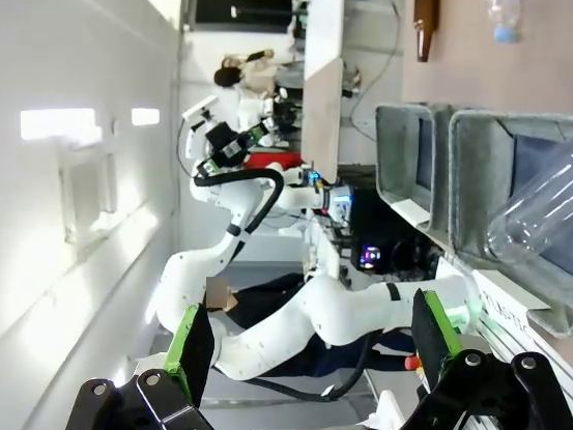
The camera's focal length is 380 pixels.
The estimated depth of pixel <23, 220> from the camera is 1.9 m.
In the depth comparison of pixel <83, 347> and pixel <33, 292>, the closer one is pixel <33, 292>.
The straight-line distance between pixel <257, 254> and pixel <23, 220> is 3.9 m.
